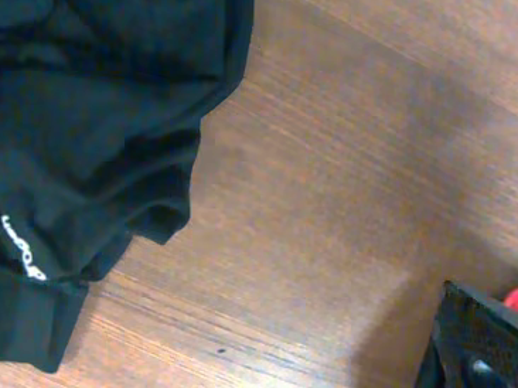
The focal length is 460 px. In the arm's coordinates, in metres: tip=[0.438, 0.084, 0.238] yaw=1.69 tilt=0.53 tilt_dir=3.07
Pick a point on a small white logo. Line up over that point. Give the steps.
Small white logo: pixel (23, 247)
Going straight down, the gripper lands at: (178, 219)
Offset right in the image ≈ -0.092 m
Offset up in the image ≈ -0.016 m
Image right, in the arm's axes = (cos(yaw), sin(yaw)) = (cos(1.69), sin(1.69)) = (-0.119, 0.993)
Image up, in the arm's axes = (-sin(yaw), cos(yaw)) = (-0.993, -0.119)
Move = offset right × image right + offset up × image up = -0.092 × (-0.119, 0.993) + (-0.016) × (-0.993, -0.119) = (0.027, -0.089) m
New position = tip + move = (0.438, 0.084) + (0.027, -0.089) = (0.465, -0.005) m
Length of the move = √(0.027² + (-0.089)²) = 0.093 m
Lined up before moving (within 0.02 m)? 0.093 ≥ 0.02, so no
